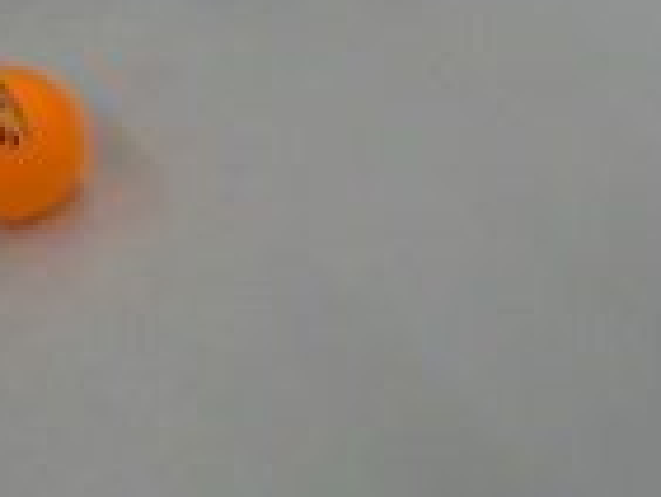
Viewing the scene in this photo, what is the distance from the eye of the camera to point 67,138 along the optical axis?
0.264 m

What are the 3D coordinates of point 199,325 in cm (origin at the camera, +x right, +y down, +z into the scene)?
(-3.3, 1.9, 25.7)

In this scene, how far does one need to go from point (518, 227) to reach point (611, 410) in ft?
0.196

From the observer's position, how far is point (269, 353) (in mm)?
251

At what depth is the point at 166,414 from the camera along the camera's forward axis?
241 millimetres

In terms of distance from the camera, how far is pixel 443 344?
0.253 m

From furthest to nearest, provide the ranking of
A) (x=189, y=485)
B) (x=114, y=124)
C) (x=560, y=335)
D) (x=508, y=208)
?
(x=114, y=124) > (x=508, y=208) > (x=560, y=335) > (x=189, y=485)

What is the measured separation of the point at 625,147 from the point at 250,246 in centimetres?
11.5

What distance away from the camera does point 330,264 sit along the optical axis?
269 millimetres

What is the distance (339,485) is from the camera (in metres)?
0.230

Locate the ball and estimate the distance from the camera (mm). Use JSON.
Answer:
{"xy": [2, 143], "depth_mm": 252}

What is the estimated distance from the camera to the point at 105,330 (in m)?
0.256

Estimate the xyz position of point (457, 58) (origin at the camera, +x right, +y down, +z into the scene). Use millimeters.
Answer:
(41, -60, 322)

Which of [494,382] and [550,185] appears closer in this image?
[494,382]

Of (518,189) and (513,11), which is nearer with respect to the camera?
(518,189)

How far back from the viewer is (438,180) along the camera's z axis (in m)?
0.289

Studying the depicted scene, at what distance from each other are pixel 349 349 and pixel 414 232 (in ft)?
0.137

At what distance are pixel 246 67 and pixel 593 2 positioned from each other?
120 mm
